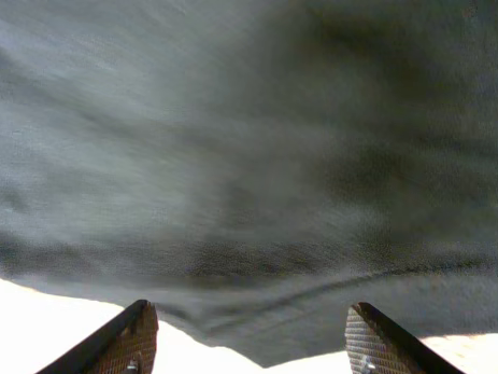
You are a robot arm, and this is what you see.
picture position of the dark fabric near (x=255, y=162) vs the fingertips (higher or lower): higher
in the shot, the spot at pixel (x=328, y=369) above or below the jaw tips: below
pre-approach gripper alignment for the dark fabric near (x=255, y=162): 1 millimeter to the right, 33 millimeters up
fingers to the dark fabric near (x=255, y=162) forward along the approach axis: 35 millimeters
